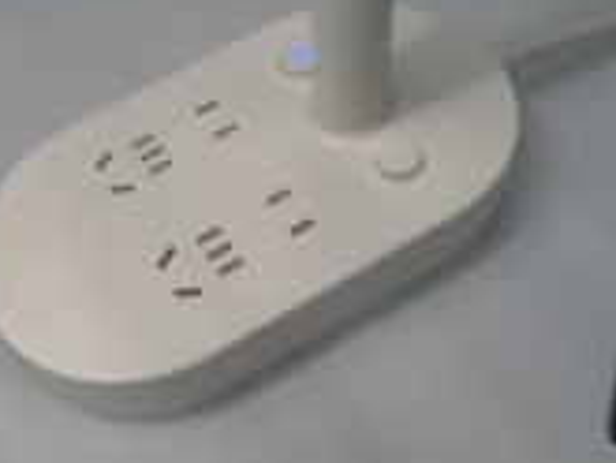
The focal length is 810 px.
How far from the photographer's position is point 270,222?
9.60 inches

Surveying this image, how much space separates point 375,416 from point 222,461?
0.046 meters

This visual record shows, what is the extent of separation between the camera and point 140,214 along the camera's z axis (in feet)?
0.807

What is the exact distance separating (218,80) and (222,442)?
120mm

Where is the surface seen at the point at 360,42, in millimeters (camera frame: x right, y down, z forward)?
(13, -52, 229)

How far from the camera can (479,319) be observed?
10.19 inches

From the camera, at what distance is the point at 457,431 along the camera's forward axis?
239 mm

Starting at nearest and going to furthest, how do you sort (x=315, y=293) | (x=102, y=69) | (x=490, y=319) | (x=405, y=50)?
(x=315, y=293) < (x=490, y=319) < (x=405, y=50) < (x=102, y=69)

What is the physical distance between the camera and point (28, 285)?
23.4cm

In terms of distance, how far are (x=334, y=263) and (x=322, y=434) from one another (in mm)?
50

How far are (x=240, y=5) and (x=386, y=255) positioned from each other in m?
0.152

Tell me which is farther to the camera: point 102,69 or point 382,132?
point 102,69

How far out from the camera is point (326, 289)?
232 mm

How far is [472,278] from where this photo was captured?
266 millimetres

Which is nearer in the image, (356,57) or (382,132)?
(356,57)

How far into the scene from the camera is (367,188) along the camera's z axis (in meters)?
0.249

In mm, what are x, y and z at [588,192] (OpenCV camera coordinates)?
(88, -13, 283)

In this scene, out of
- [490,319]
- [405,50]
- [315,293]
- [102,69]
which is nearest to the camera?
[315,293]

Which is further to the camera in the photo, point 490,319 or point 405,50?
point 405,50

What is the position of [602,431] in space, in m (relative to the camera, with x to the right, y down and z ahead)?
(0.078, 0.054, 0.239)

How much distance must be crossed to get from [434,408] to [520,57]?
0.134 m

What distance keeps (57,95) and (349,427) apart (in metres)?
0.175

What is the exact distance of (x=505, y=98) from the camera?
267mm
